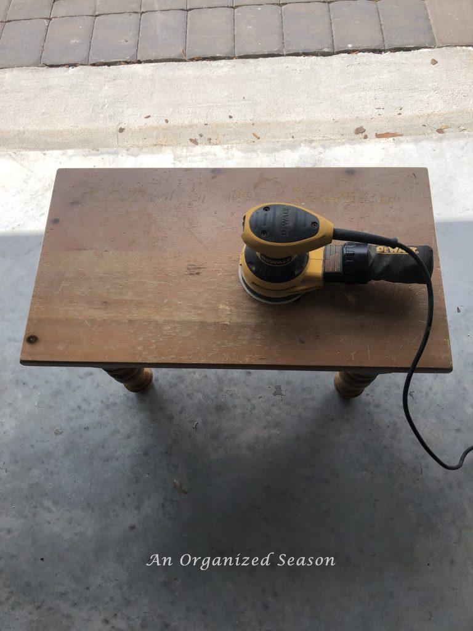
### Test: the brick paver @ (210, 33) width greater than 0.06 meters? Answer yes or no.
Yes.

### Which is farther away in this picture, the scratched wood surface or the turned wooden table leg @ (132, 378)? Reply in plain English.
As for the scratched wood surface and the turned wooden table leg @ (132, 378), the farther away is the turned wooden table leg.

### Quick one: depth of the brick paver @ (210, 33)? Reply in plain English.
The distance from the camera to the brick paver @ (210, 33) is 1.79 meters.

